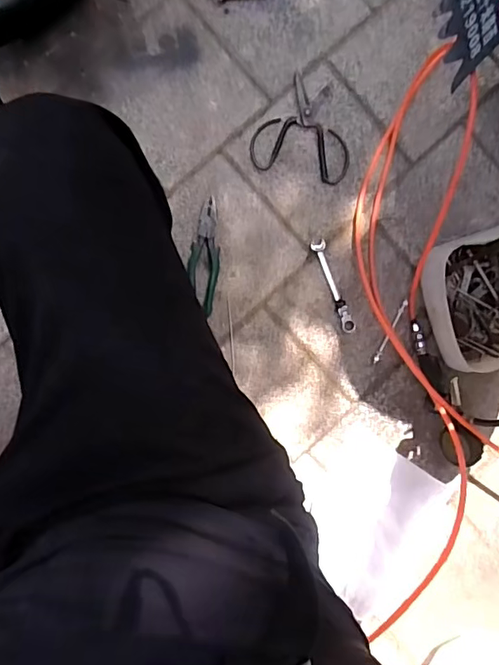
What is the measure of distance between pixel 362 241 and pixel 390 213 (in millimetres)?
79

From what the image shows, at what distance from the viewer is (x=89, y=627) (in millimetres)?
249

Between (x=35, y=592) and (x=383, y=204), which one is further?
(x=383, y=204)

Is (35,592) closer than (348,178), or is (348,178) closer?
(35,592)

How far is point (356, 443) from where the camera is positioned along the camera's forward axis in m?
0.876

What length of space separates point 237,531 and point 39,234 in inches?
10.21

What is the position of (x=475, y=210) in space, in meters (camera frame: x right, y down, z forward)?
(0.417, -0.224, 0.887)

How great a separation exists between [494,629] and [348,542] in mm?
352

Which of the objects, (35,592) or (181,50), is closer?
(35,592)

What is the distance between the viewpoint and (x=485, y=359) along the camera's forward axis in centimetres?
86.7

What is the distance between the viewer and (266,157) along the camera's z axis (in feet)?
2.798

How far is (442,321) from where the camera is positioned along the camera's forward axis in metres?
0.819

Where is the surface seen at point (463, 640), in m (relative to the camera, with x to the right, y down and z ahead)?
(0.398, 0.574, 0.897)

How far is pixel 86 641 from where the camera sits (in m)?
0.240

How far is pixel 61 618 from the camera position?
0.257 meters

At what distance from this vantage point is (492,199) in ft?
2.917

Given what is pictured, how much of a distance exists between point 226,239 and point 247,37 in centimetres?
35.4

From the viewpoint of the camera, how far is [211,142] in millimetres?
844

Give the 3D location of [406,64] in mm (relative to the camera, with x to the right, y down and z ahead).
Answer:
(284, -485, 872)

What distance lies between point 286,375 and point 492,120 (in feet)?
1.974

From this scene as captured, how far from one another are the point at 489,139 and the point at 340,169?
285 mm
